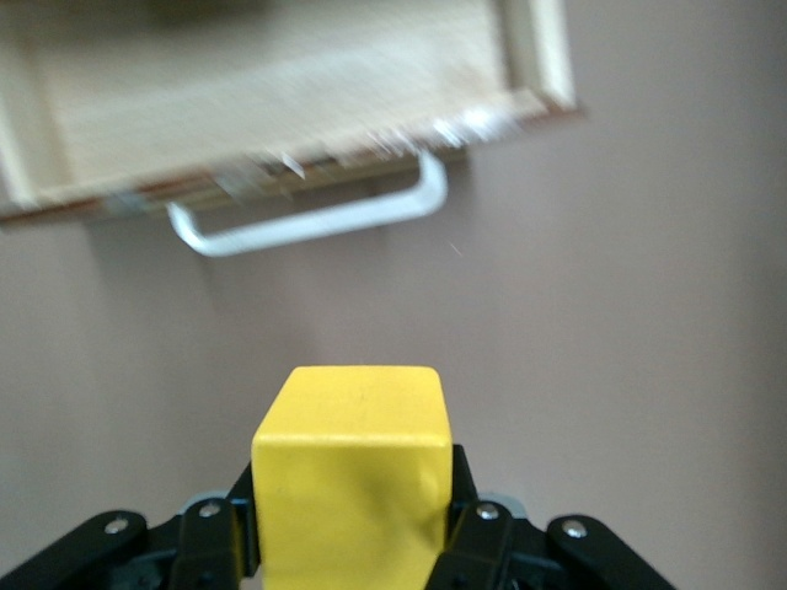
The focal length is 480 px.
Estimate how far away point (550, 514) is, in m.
0.508
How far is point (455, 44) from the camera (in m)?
0.312
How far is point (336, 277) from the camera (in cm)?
45.5
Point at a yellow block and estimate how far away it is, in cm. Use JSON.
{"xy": [351, 448], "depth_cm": 11.7}
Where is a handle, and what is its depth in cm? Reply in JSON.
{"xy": [416, 202], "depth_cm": 31.4}
